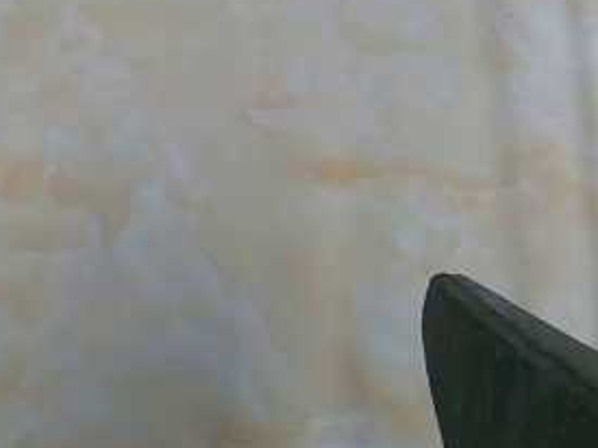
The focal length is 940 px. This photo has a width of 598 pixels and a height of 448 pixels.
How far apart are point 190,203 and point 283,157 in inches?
1.06

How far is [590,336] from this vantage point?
22.9 cm

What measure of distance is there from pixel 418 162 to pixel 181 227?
62 millimetres

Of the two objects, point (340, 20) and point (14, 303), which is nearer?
point (14, 303)

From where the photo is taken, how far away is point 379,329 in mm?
223

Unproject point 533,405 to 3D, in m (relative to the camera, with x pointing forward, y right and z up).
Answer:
(0.112, 0.026, -0.020)

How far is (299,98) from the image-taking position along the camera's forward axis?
246mm

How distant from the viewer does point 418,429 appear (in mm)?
214

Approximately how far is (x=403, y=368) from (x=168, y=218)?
0.064m

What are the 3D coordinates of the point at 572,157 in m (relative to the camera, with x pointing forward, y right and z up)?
(0.249, 0.067, 0.017)

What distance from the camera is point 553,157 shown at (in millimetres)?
248

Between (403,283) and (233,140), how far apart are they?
2.14 inches

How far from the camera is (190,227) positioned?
0.743 ft

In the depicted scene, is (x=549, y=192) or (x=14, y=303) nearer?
(x=14, y=303)

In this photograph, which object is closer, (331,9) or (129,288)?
(129,288)

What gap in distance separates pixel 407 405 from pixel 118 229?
7.7cm

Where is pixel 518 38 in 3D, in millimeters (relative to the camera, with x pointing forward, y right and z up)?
(263, 58, 50)

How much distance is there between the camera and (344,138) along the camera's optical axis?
0.795ft

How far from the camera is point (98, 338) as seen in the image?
0.212m

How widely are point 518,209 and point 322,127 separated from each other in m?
0.051

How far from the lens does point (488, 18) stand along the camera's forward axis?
26.4 cm
